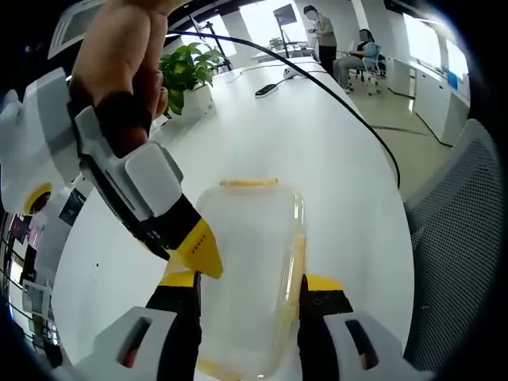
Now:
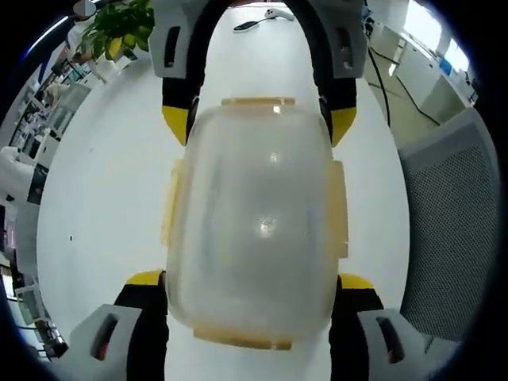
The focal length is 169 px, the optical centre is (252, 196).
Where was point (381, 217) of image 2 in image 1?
[378, 277]
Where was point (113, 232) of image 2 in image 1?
[136, 271]
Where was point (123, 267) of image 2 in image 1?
[139, 299]
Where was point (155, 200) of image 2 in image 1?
hidden
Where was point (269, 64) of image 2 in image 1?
[281, 133]
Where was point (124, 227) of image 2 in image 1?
[147, 269]
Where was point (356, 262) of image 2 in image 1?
hidden
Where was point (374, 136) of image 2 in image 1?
[377, 193]
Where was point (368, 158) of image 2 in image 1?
[368, 218]
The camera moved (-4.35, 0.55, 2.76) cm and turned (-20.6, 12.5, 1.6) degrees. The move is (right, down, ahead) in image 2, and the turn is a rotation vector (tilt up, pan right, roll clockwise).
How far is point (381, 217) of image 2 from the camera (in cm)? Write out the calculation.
Match in image 1: (378, 277)
Lens distortion: too large to triangulate
Depth by eye ~ 15.3 cm
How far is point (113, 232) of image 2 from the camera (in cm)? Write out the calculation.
Match in image 1: (136, 271)
Lens distortion: too large to triangulate
Depth by eye ~ 18.3 cm
